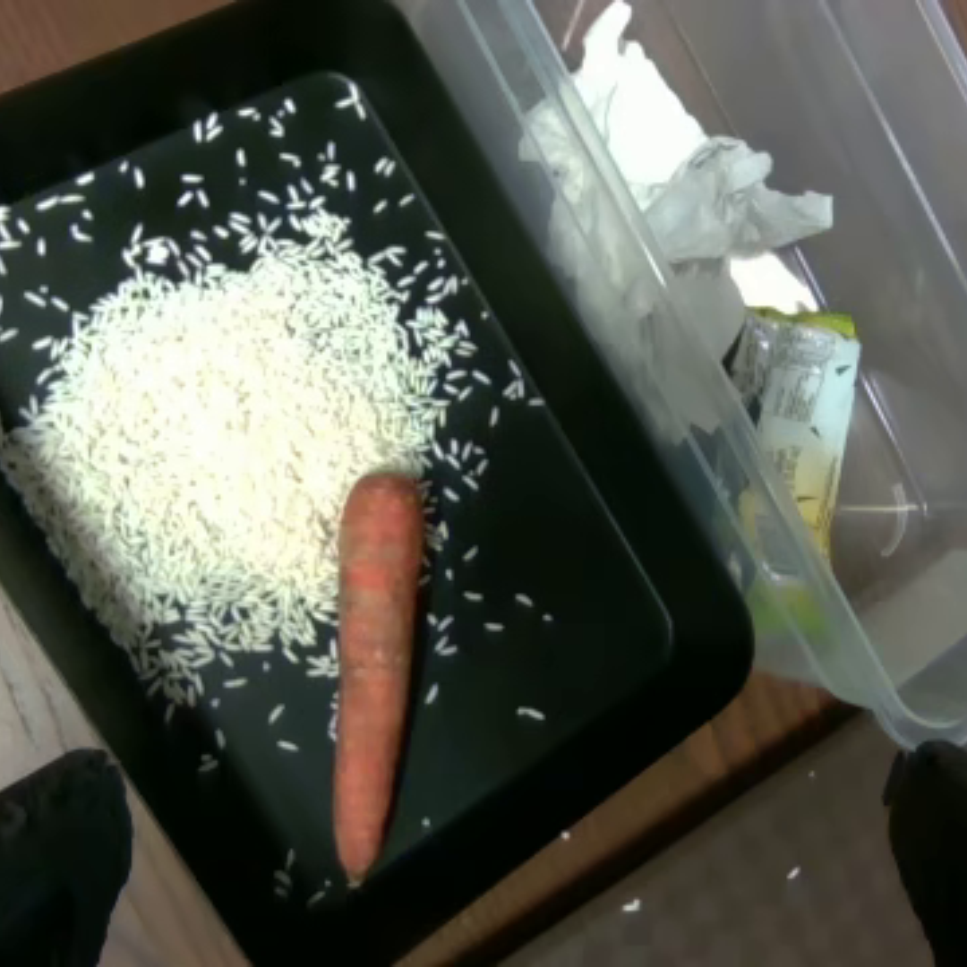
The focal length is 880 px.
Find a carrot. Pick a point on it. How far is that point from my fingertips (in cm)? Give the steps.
Where the fingertips would meet: at (495, 793), depth ≈ 9.5 cm
Carrot: at (380, 549), depth ≈ 27.3 cm
Forward = object depth − fingertip depth = 27.3 − 9.5 = 17.8 cm
Right of the fingertips ≈ -3.8 cm
Down from the fingertips ≈ -1.4 cm
Total distance = √(forward² + right² + down²) = √(17.8² + (-3.8)² + (-1.4)²) = 18.3 cm
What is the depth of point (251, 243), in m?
0.29
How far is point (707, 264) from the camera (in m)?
0.31
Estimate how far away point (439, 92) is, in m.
0.28
